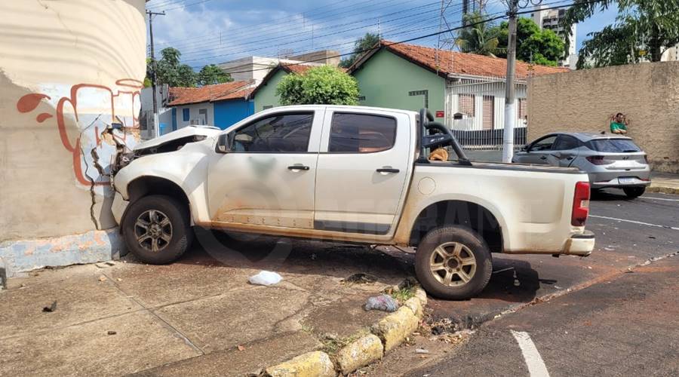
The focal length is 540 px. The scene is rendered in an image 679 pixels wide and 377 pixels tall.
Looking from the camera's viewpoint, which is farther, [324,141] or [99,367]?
[324,141]

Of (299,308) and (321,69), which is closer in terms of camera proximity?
(299,308)

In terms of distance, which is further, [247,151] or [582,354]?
[247,151]

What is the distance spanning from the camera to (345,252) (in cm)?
699

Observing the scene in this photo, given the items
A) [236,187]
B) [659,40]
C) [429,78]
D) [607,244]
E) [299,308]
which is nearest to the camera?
[299,308]

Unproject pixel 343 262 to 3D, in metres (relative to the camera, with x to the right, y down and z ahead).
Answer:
(0.05, 0.91, 6.52)

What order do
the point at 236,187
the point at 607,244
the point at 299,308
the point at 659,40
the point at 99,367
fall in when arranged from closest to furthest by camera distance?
the point at 99,367
the point at 299,308
the point at 236,187
the point at 607,244
the point at 659,40

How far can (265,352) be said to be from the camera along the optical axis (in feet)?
12.9

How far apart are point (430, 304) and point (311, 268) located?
1.55 m

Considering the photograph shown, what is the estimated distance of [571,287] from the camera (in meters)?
5.93

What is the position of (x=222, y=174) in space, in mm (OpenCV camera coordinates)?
(-1266, -151, 5781)

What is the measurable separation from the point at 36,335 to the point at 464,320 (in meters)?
3.55

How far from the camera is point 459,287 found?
209 inches

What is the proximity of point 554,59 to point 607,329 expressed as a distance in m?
40.0

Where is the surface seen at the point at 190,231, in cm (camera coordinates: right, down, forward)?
(-170, 49, 609)

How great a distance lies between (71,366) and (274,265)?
2.85 meters

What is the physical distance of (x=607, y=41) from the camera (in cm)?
2105

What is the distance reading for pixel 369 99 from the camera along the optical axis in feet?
91.8

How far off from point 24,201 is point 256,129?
8.62ft

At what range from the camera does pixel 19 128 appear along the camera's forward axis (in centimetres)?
572

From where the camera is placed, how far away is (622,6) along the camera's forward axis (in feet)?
60.9

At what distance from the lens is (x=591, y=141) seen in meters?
12.2

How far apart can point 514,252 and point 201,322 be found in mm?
3044
